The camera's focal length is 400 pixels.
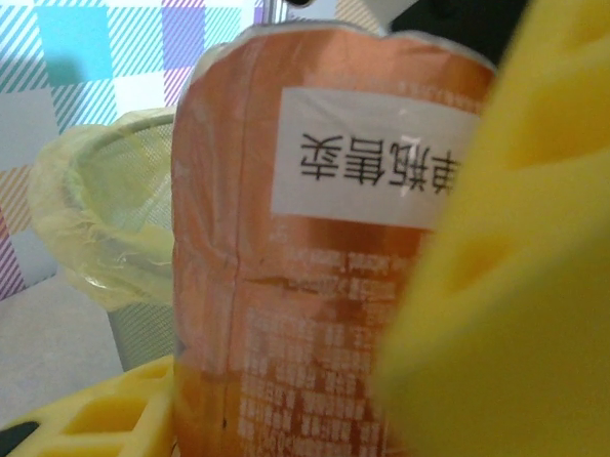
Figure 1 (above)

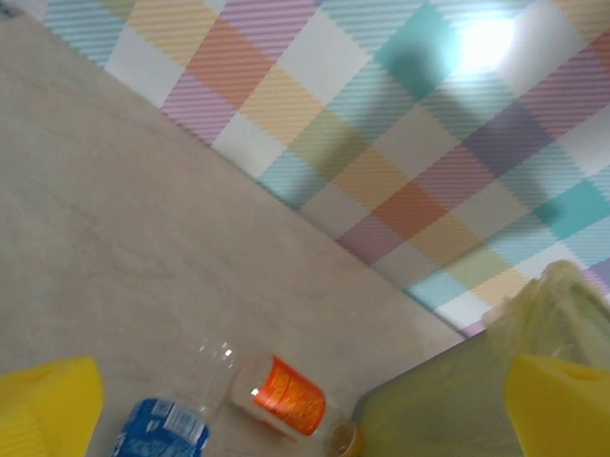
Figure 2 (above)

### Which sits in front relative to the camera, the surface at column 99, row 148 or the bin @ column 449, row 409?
bin @ column 449, row 409

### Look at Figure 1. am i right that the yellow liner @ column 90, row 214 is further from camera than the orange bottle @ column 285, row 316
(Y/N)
Y

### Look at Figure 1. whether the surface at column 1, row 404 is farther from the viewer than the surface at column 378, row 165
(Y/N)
Y

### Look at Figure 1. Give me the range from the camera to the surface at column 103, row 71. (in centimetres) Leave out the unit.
52.6

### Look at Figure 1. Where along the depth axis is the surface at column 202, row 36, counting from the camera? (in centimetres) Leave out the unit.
64.4

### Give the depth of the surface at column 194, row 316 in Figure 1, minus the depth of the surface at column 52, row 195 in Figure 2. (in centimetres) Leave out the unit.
-33.5

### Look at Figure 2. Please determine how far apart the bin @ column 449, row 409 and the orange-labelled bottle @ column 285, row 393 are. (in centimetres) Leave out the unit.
15.7

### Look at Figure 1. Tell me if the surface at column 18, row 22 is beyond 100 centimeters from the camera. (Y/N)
N

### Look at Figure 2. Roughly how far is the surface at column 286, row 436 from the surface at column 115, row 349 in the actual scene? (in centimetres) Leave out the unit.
19.8

